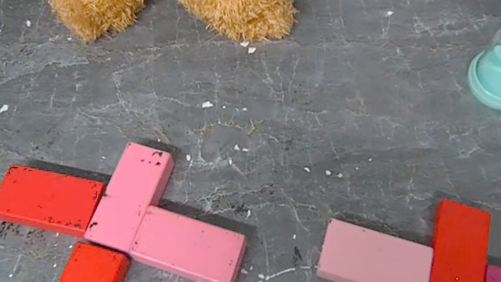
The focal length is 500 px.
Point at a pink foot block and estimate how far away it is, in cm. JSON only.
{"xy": [378, 262], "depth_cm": 27.8}
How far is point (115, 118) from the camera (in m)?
0.336
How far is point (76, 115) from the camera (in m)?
0.337
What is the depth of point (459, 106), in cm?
33.9
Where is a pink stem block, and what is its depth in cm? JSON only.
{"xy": [188, 247], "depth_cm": 28.3}
